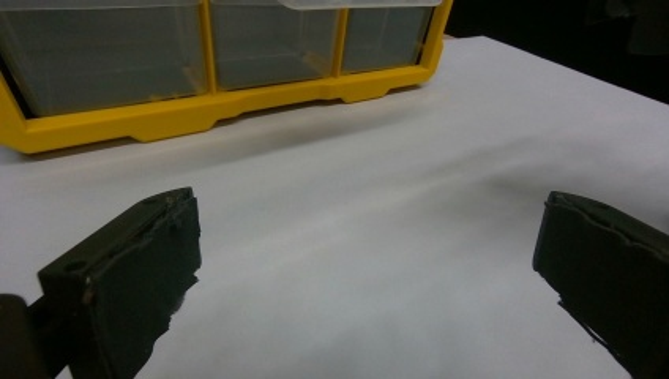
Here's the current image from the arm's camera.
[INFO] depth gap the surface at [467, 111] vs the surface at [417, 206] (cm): 13.4
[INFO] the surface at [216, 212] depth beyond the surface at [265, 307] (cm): 4.4
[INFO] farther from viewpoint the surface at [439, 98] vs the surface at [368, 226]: surface at [439, 98]
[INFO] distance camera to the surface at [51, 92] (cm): 21.9
